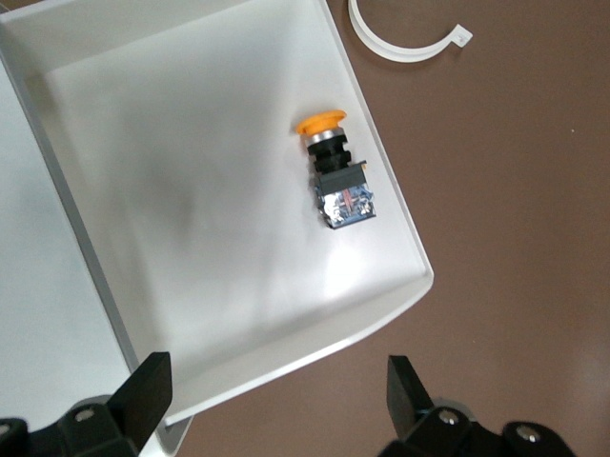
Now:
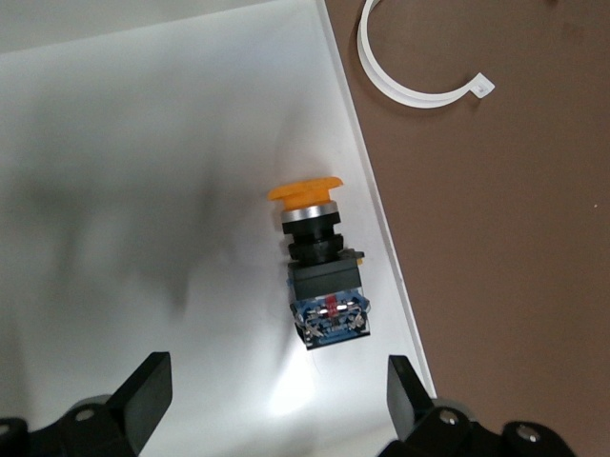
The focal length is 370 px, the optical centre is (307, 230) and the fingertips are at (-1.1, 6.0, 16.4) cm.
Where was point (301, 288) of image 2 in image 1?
[325, 187]
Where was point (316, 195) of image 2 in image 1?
[329, 123]
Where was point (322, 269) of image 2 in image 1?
[338, 174]
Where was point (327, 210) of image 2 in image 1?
[337, 133]
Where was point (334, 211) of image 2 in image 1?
[342, 134]
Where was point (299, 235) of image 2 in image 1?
[320, 153]
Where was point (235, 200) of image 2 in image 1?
[272, 137]
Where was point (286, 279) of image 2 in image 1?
[313, 189]
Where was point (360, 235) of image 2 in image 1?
[363, 154]
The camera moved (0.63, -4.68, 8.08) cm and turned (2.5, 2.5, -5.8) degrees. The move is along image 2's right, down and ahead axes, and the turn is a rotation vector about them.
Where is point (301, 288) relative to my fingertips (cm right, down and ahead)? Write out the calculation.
Match in image 1: (325, 187)
Lens distortion: small
Corrected for the turn = (325, 187) rotated by (-2.5, -2.5, 5.8) degrees = (312, 205)
Disparity in y = 205 - 288 = -83 px
Pixels from centre = 205 - 230 = -25 px
Depth = (focal length × move down - pixels from centre × move ahead) / disparity = (370 × (-4.68) - (-25) × 8.08) / (-83) = (-1731.6 - (-202)) / (-83) = -1529.6 / (-83) = 18.4 cm
Right of the camera = (x - centre x) × depth / focal length = (301 - 307) × 18.4 / 370 = -0.3 cm
Down from the camera = (y - centre y) × depth / focal length = (288 - 230) × 18.4 / 370 = 2.9 cm
Offset = (right, down, depth) - fingertips = (-0.3, 2.9, 18.4) - (-1.1, 6.0, 16.4) = (0.8, -3.1, 2.0) cm
If I closed now, would that point be between the fingertips? no
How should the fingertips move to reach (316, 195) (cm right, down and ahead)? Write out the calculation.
Match in image 1: (329, 123)
Lens distortion: small
Corrected for the turn = (329, 123) rotated by (-2.5, -2.5, 5.8) degrees = (322, 142)
Disparity in y = 142 - 195 = -53 px
Pixels from centre = 142 - 230 = -88 px
Depth = (focal length × move down - pixels from centre × move ahead) / disparity = (370 × (-4.68) - (-88) × 8.08) / (-53) = (-1731.6 - (-711.04)) / (-53) = -1020.56 / (-53) = 19.3 cm
Right of the camera = (x - centre x) × depth / focal length = (316 - 307) × 19.3 / 370 = 0.5 cm
Down from the camera = (y - centre y) × depth / focal length = (195 - 230) × 19.3 / 370 = -1.8 cm
Offset = (right, down, depth) - fingertips = (0.5, -1.8, 19.3) - (-1.1, 6.0, 16.4) = (1.6, -7.8, 2.9) cm
If I closed now, would that point be between the fingertips? no
